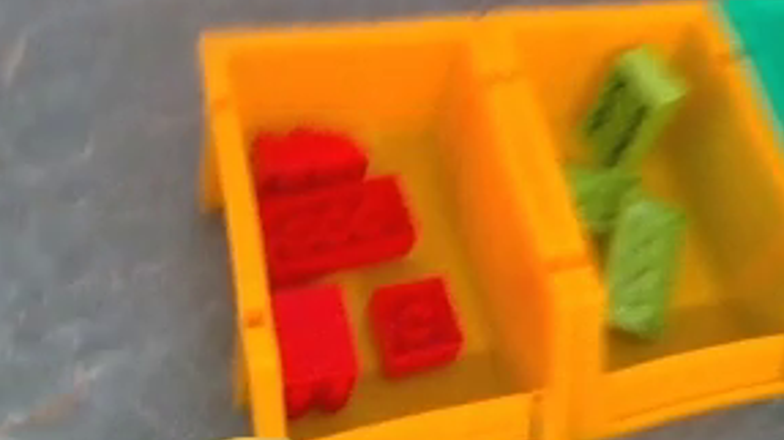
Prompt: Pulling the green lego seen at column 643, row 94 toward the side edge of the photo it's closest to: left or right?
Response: right

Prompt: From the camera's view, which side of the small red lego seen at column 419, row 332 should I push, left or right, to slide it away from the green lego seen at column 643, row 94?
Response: right

